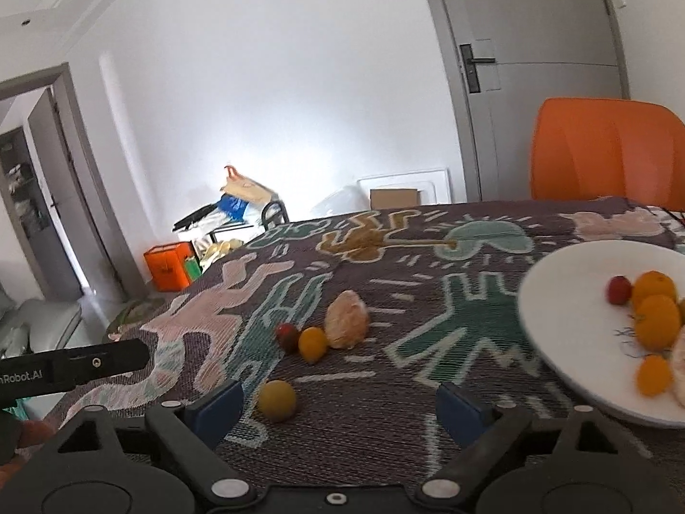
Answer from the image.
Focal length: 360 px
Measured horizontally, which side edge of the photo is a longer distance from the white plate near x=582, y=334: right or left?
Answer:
left
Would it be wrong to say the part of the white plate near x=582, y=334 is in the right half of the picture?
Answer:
no
